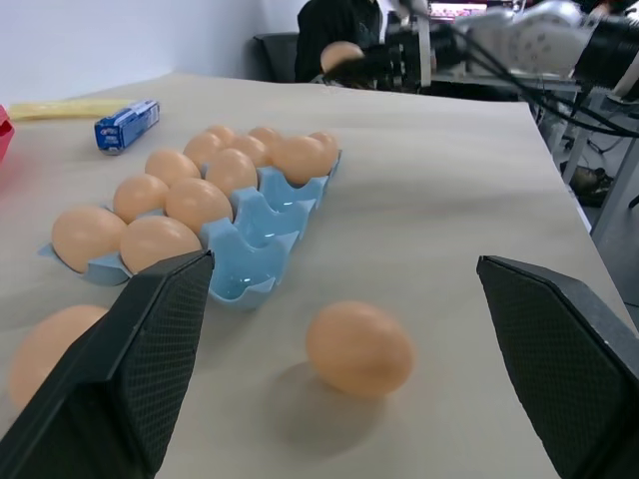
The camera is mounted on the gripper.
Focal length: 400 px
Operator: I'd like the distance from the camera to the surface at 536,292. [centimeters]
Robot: 7.7
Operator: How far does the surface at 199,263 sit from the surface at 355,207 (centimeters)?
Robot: 26.2
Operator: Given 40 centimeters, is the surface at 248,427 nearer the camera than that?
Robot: Yes.
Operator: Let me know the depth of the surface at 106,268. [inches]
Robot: 8.4
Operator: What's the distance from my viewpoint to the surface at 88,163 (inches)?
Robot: 16.6
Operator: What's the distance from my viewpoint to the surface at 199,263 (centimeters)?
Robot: 9.4
